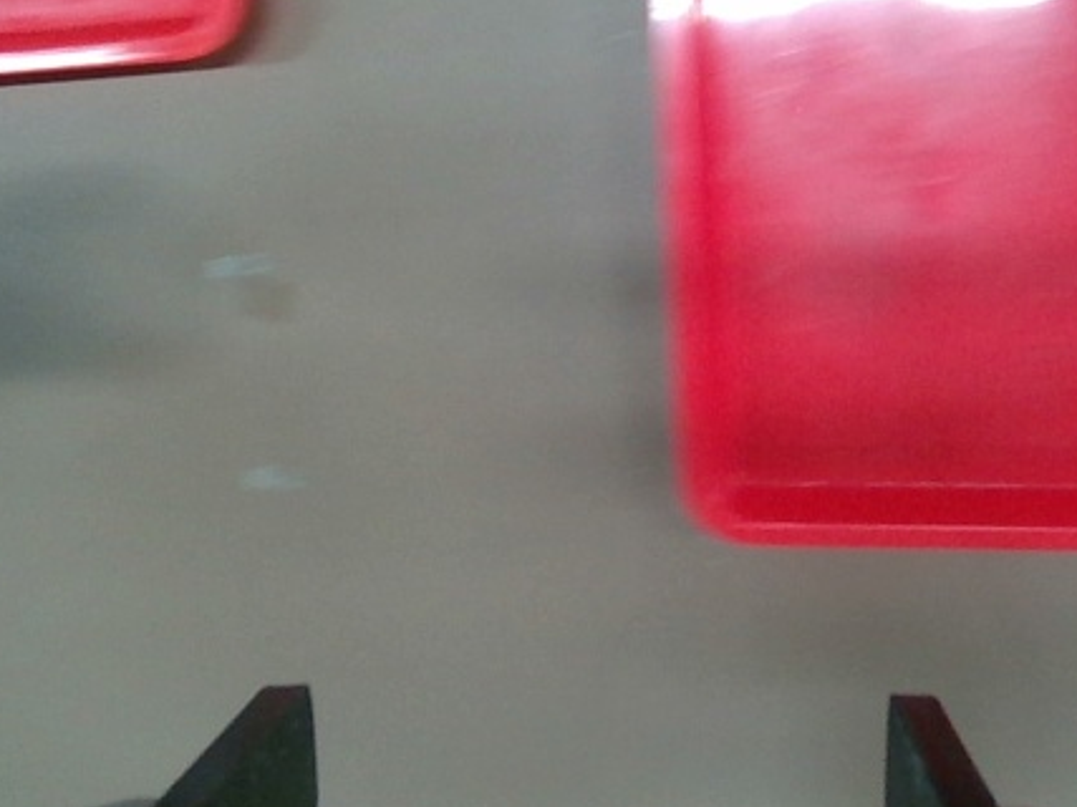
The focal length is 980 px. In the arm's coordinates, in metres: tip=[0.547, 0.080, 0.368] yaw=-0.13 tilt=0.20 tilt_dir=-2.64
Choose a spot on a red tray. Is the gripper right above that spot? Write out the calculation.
Red tray: at (957, 79)
Going straight down, the gripper lands at: (760, 309)
Error right in the picture ≈ 0.096 m
Error up in the picture ≈ 0.116 m
Picture right, in the arm's axes = (cos(yaw), sin(yaw)) = (cos(-0.13), sin(-0.13)) = (0.992, -0.130)
Picture up, in the arm's axes = (-sin(yaw), cos(yaw)) = (0.130, 0.992)
Move = error right × picture right + error up × picture up = 0.096 × (0.992, -0.130) + 0.116 × (0.130, 0.992) = (0.110, 0.103) m
Target = tip + move = (0.547, 0.080) + (0.110, 0.103) = (0.657, 0.183) m
Length of the move = √(0.110² + 0.103²) = 0.151 m
Lined up (within 0.02 m)? 0.151 ≥ 0.02, so no
